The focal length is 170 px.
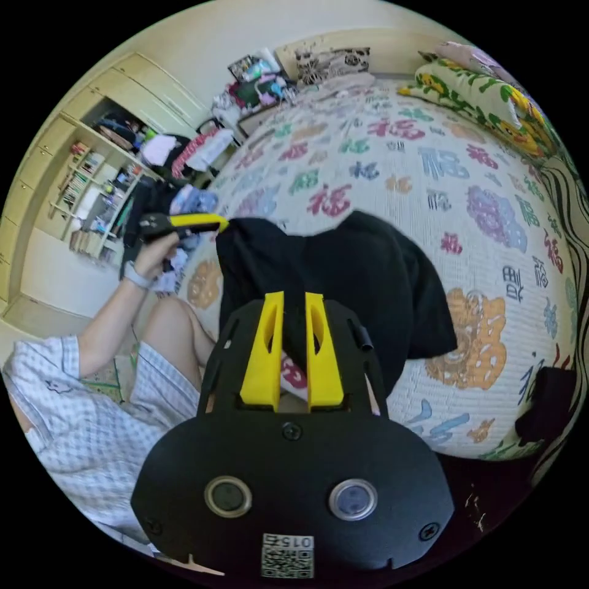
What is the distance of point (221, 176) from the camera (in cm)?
79.5

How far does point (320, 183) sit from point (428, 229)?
317 mm

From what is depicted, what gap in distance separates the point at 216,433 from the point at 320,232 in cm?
39.6

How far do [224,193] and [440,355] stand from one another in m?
0.94

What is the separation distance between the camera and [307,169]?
0.47 metres

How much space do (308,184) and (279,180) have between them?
0.14m

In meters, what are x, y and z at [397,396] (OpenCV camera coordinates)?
(0.169, 0.159, 0.229)

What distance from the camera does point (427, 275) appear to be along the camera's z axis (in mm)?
249

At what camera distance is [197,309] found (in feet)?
1.74

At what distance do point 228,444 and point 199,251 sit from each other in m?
0.72

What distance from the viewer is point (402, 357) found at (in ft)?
0.79

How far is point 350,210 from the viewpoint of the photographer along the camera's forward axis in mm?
363

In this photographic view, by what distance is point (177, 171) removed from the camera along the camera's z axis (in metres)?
1.10

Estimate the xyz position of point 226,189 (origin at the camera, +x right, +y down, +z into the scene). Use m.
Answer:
(-0.334, -0.526, 0.690)

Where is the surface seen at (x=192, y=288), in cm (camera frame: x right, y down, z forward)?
(-38.0, -4.2, 57.0)

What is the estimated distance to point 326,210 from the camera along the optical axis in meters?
0.40

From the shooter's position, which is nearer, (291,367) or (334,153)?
(291,367)

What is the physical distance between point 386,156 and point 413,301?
0.44m

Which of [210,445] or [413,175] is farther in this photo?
[413,175]

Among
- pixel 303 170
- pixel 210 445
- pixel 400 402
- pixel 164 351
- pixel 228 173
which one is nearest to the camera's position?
pixel 210 445

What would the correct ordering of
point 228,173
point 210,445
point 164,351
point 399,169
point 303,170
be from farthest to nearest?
1. point 228,173
2. point 303,170
3. point 164,351
4. point 399,169
5. point 210,445

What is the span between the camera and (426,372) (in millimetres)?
220

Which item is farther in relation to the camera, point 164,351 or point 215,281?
point 215,281
